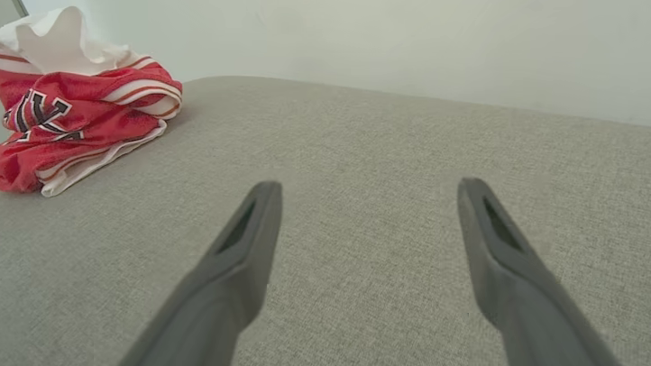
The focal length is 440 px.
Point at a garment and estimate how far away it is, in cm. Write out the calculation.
Location: (91, 98)
Edge pixels: (21, 20), (104, 165)
Span in the image = √((104 - 21)² + (165 - 20)²) = 167 px
True span ≈ 13.6 cm
Depth = focal length · true span / span in the image = 440 · 13.6 / 167 = 35.8 cm
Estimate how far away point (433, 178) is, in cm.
30.0
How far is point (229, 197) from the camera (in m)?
0.32
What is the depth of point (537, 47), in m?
0.51
